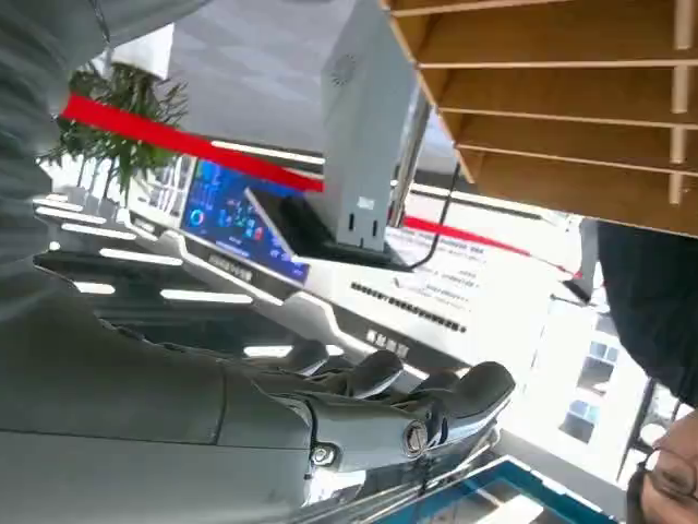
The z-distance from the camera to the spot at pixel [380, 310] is twenty-two feet.
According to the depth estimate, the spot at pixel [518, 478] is thirteen feet from the camera.
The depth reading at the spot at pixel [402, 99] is four feet.
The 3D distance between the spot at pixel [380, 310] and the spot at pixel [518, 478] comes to ten feet.
